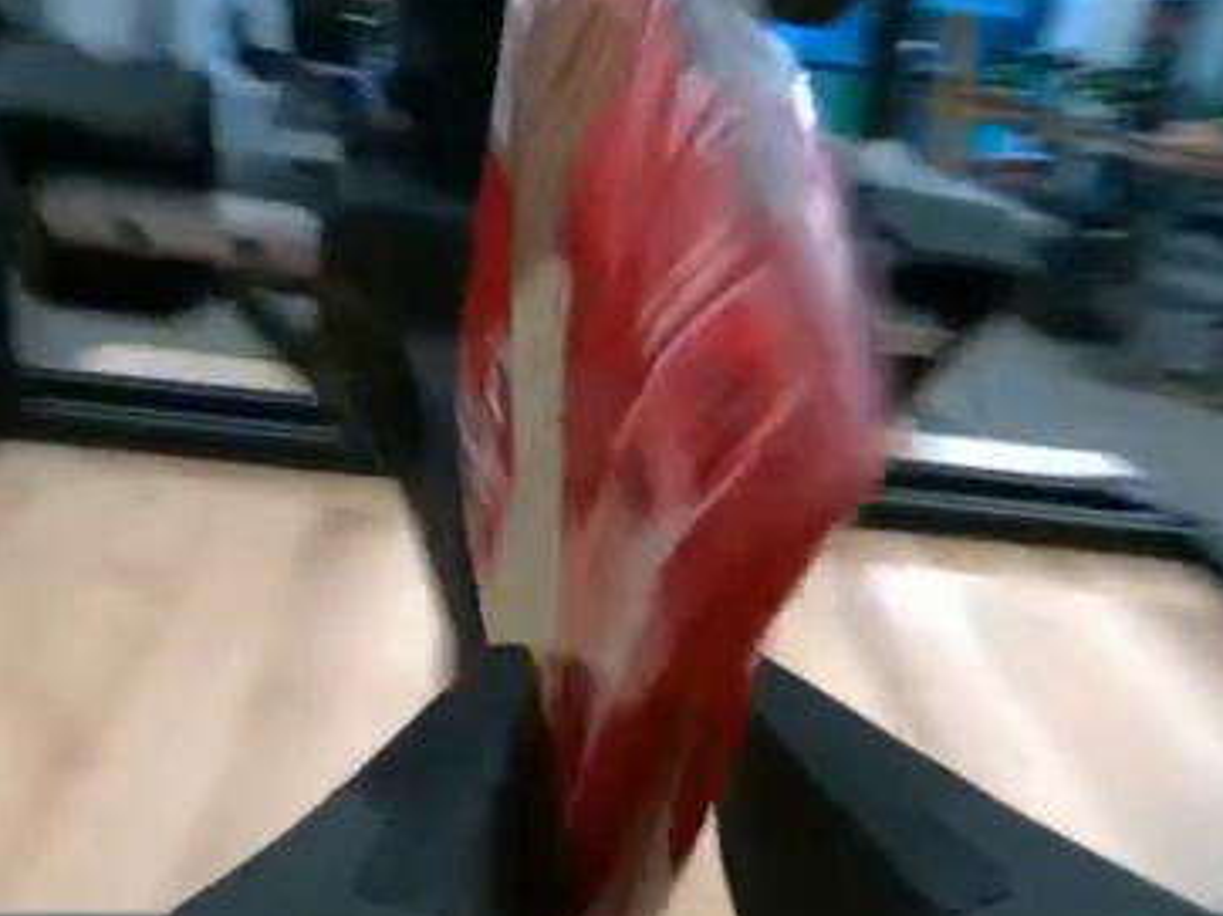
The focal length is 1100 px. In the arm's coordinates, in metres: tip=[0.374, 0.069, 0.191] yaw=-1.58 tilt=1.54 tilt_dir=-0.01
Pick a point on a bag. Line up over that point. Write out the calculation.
Bag: at (623, 725)
Spot straight below the gripper: (632, 680)
Offset right in the picture ≈ -0.004 m
Offset up in the picture ≈ -0.020 m
Picture right, in the arm's axes = (cos(yaw), sin(yaw)) = (cos(-1.58), sin(-1.58)) = (-0.009, -1.000)
Picture up, in the arm's axes = (-sin(yaw), cos(yaw)) = (1.000, -0.009)
Move = offset right * picture right + offset up * picture up = -0.004 * (-0.009, -1.000) + (-0.020) * (1.000, -0.009) = (-0.020, 0.004) m
New position = tip + move = (0.374, 0.069) + (-0.020, 0.004) = (0.354, 0.073) m
Length of the move = sqrt((-0.020)^2 + 0.004^2) = 0.02040 m
Lined up before the move (within 0.02 m)? 0.02040 >= 0.02, so no
